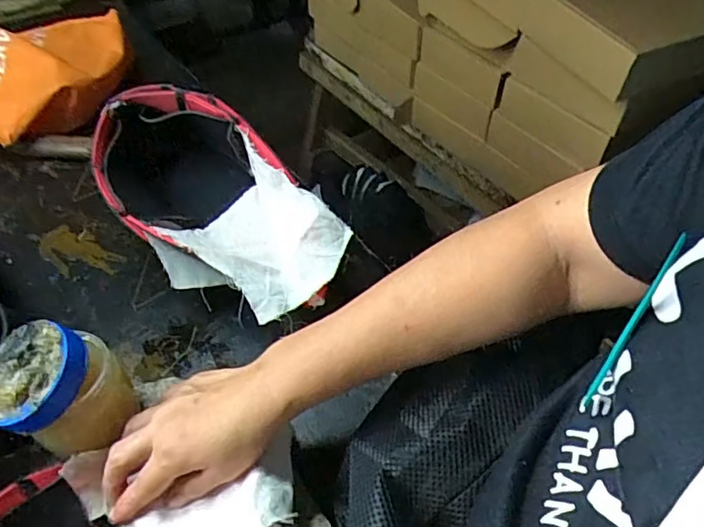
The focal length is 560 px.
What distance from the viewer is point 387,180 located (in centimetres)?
135.6

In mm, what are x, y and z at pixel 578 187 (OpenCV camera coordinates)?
(131, -44, 323)

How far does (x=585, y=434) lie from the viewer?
10.79 inches

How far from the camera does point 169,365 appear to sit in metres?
0.52

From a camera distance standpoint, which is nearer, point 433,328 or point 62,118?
point 433,328

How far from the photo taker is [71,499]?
1.298 feet

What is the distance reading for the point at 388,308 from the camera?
0.36 m

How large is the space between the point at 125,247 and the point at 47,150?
23.1 cm

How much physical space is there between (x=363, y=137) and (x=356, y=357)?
129.3 centimetres

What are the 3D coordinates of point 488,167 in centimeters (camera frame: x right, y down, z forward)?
(26.2, -18.4, 107.4)

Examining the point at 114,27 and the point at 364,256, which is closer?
the point at 364,256

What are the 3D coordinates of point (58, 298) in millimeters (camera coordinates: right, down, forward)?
(-300, 36, 571)

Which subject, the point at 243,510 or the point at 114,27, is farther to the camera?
the point at 114,27

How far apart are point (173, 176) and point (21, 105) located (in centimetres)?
27.5

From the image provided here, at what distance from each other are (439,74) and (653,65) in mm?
437

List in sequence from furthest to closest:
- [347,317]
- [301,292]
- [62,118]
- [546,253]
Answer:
1. [62,118]
2. [301,292]
3. [347,317]
4. [546,253]

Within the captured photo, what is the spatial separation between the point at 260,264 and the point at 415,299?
0.20 meters

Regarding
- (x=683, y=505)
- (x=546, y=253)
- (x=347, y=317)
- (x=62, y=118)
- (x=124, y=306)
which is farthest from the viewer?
(x=62, y=118)

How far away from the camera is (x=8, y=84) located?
0.72 m

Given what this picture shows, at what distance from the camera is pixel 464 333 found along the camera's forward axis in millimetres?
358

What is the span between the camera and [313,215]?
0.50 metres

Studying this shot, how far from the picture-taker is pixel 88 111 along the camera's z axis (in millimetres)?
737

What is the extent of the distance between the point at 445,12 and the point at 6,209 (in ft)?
2.34
